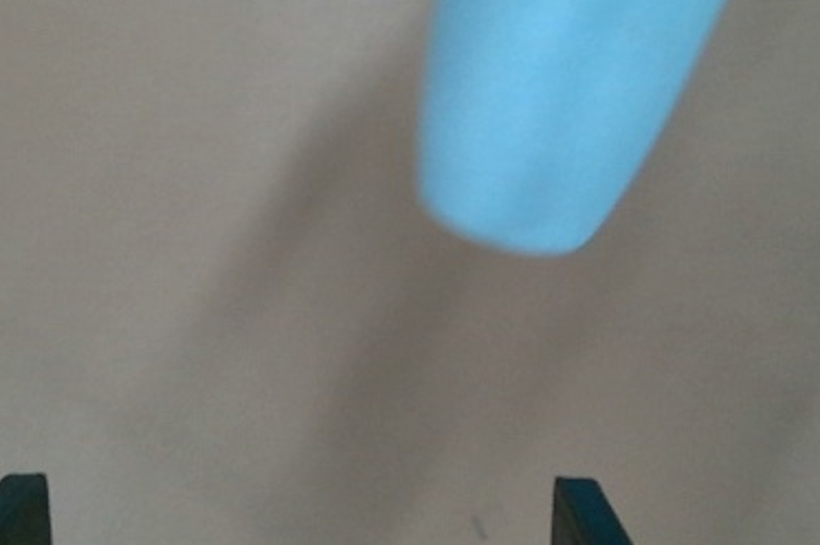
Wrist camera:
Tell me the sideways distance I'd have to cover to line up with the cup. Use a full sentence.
The lateral shift required before the jaws line up with the cup is 9.5 cm right.
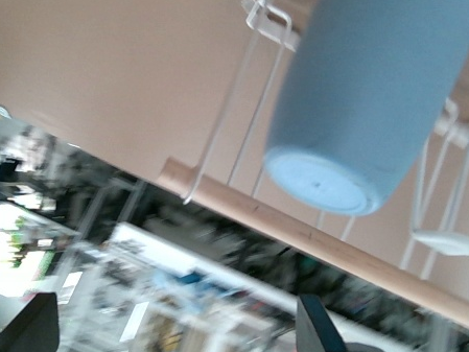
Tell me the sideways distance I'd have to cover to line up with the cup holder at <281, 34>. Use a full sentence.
The lateral shift required before the jaws line up with the cup holder is 7.4 cm right.
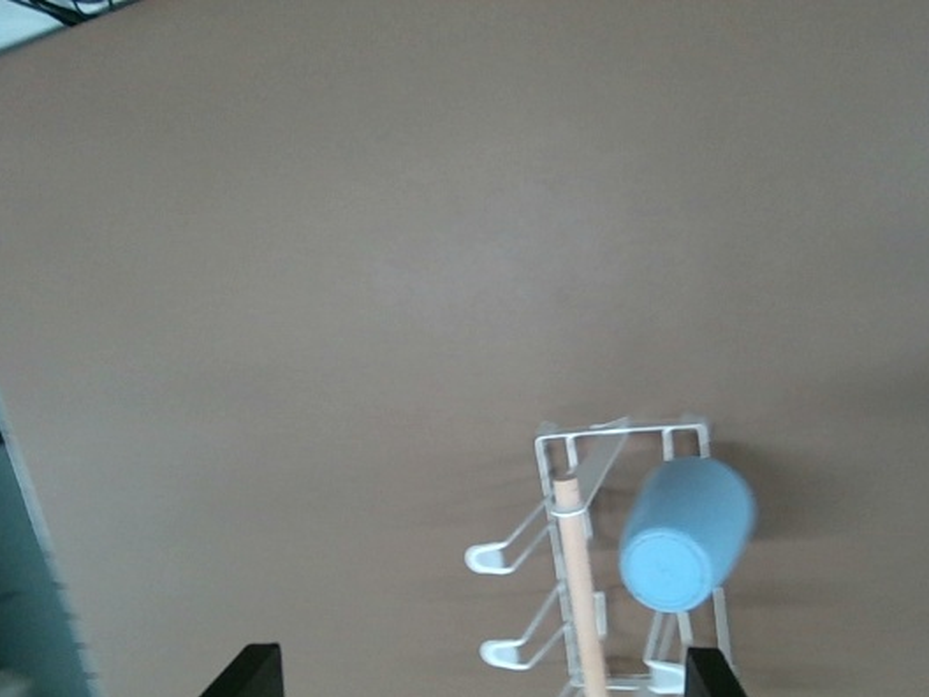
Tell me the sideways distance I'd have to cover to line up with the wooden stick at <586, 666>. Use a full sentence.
The lateral shift required before the jaws line up with the wooden stick at <586, 666> is 4.5 cm right.
